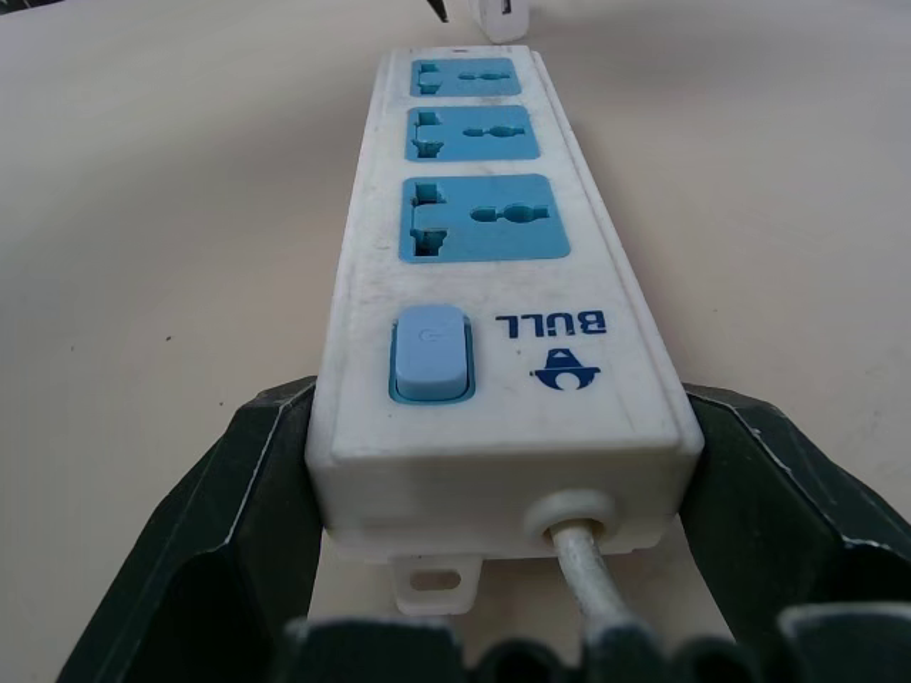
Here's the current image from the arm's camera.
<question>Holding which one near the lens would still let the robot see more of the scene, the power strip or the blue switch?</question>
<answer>The blue switch</answer>
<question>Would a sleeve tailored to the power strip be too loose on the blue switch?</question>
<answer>Yes</answer>
